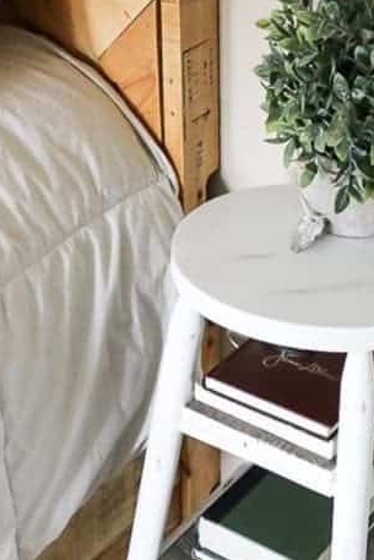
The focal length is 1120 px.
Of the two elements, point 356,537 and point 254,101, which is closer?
point 356,537

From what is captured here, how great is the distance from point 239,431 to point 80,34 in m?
0.53

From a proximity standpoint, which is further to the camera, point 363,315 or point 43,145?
point 43,145

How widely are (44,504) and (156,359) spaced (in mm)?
223

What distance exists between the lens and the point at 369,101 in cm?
107

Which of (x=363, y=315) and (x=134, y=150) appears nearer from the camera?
(x=363, y=315)

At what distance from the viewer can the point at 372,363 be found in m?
1.05

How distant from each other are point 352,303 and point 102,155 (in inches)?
14.4

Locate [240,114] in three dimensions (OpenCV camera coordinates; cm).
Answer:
(7, -20, 137)

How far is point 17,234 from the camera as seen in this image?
1.15 metres

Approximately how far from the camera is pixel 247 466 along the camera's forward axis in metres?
1.37

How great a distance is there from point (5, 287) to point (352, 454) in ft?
1.24

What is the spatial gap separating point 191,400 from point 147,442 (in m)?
0.12

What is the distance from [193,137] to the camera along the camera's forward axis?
1.34 meters

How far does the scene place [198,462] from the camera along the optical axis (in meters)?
1.57

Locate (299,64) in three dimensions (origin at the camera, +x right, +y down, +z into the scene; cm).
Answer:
(11, -21, 107)

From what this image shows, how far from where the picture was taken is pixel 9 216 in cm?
115

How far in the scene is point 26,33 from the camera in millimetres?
1375

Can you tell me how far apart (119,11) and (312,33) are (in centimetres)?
31

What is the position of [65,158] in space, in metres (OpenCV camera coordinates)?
(-0.13, -0.13, 1.23)

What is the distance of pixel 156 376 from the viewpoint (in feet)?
4.45
